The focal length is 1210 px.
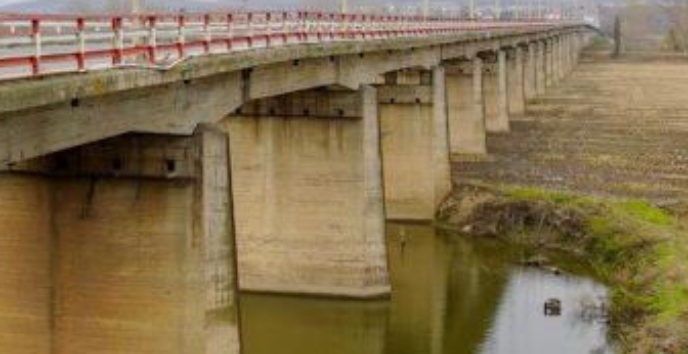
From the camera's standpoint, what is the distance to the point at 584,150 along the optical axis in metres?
60.1

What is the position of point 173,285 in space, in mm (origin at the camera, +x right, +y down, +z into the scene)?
(-2911, 1855, 20549)

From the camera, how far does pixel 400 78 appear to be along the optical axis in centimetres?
4625

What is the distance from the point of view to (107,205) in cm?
2064

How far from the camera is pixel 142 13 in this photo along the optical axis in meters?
19.8

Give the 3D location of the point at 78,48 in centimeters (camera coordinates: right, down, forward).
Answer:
(-364, -176, 1626)

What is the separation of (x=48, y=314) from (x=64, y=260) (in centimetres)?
96

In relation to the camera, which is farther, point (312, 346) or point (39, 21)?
point (312, 346)

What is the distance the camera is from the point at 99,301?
20.6m

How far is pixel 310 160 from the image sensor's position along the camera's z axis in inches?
1326

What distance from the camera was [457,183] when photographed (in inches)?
1892

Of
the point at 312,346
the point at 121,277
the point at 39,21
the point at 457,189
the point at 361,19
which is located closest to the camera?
the point at 39,21

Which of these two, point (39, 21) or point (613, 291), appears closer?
point (39, 21)

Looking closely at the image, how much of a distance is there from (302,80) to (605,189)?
20.8 meters

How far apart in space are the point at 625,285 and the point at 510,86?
149ft

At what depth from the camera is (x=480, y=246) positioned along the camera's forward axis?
136ft

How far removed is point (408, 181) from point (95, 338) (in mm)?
25016

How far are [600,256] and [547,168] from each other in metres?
14.5

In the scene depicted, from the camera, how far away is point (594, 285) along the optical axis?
119 ft

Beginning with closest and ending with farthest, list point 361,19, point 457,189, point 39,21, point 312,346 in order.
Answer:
point 39,21 → point 312,346 → point 361,19 → point 457,189

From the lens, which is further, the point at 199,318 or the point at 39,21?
the point at 199,318

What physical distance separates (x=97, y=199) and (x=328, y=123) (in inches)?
551

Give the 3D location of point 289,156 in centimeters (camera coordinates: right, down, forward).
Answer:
(-152, -57, 3381)
